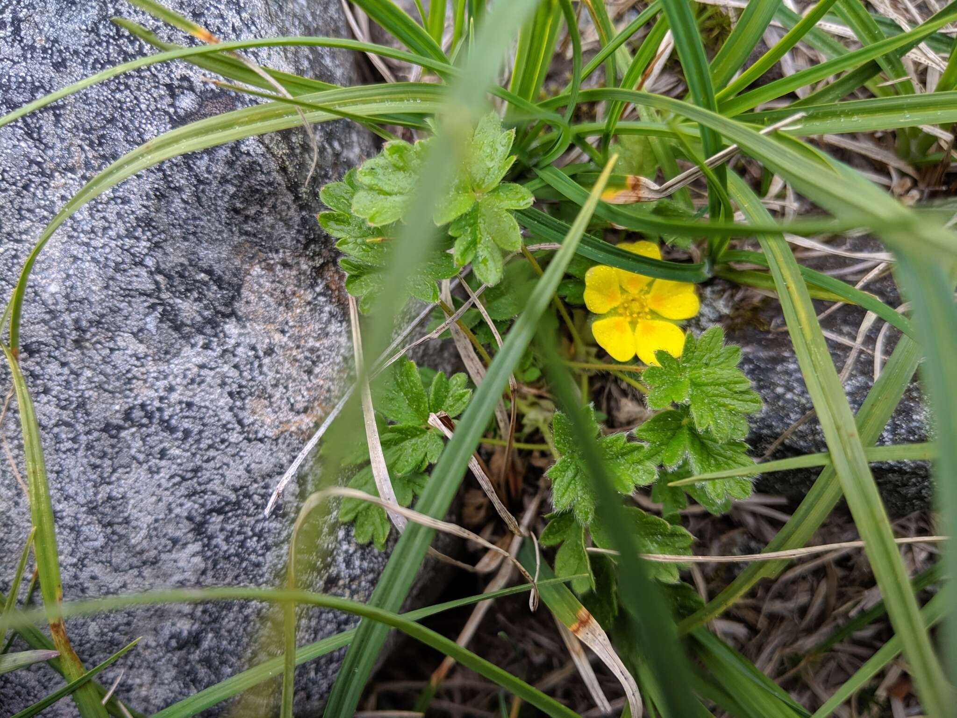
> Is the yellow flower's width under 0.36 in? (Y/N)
N
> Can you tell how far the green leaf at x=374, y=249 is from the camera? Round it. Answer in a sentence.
Along the camera's viewing axis, the green leaf at x=374, y=249 is 4 in out.
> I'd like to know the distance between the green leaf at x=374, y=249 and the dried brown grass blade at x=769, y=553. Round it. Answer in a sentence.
The vector from the green leaf at x=374, y=249 to the dried brown grass blade at x=769, y=553 has a length of 3 in.
